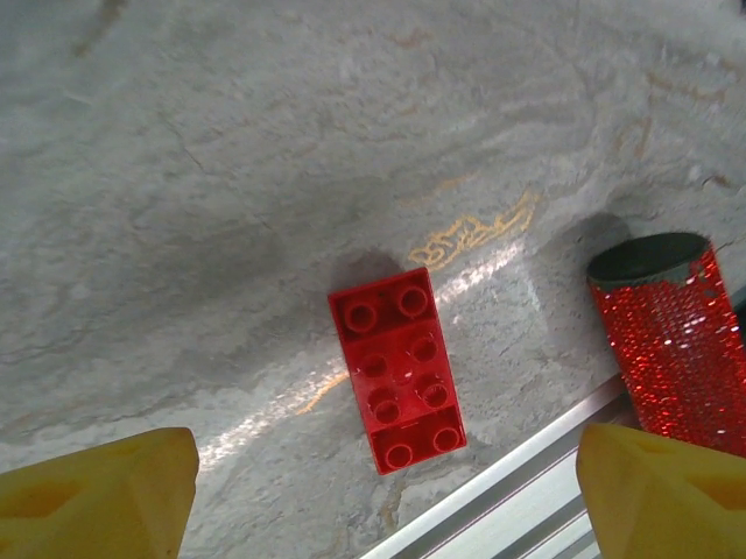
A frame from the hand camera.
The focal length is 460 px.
**For the red glitter cylinder @ <670, 349> to come late in a sideways sweep across the picture, which side should the sweep start on, right or left?**
left

**In standard pixel coordinates, does the red glitter cylinder @ <670, 349> have a larger x-coordinate than the lone red brick @ <396, 369>?**
yes

